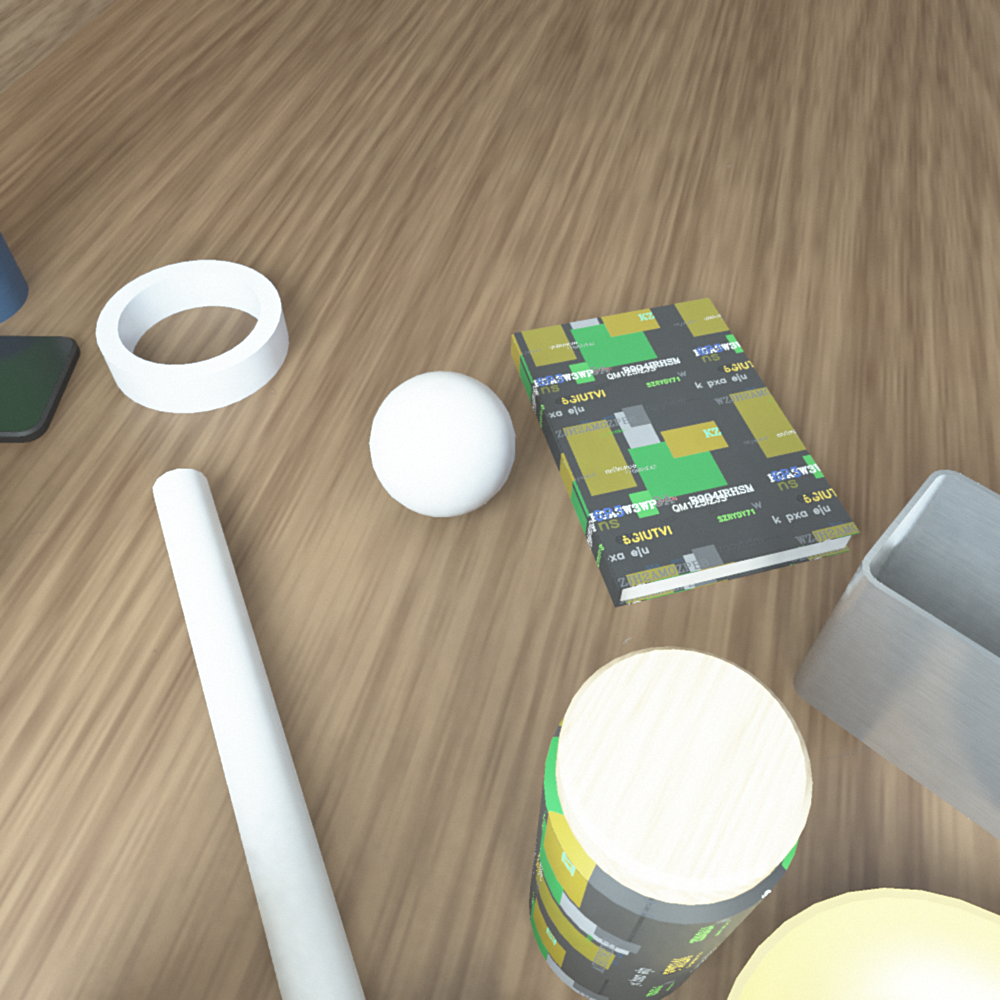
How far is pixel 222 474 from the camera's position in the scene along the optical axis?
1.452ft

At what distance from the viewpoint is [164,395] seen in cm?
45.8

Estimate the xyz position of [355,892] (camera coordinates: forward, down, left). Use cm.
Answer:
(32.2, 14.3, 5.3)

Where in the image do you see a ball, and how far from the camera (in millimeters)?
(442, 444), 377 millimeters

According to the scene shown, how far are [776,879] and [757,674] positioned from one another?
0.581ft

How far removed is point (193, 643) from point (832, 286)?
0.41 m

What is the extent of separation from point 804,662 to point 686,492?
0.317 ft

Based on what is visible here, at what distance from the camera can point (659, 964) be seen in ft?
0.78

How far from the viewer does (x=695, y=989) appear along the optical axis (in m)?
0.30

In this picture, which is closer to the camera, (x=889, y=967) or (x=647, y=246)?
(x=889, y=967)

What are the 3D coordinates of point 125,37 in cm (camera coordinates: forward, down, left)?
(72.6, -38.0, 30.8)

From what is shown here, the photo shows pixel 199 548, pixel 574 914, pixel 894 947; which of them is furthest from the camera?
pixel 199 548

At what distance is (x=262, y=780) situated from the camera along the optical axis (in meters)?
0.32

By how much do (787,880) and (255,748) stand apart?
20.3 cm

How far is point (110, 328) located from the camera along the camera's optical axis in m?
0.47

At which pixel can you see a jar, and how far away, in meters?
[662,820], 0.195 meters

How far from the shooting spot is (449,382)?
38.9cm

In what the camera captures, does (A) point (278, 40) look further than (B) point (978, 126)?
Yes

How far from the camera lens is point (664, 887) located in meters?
0.19
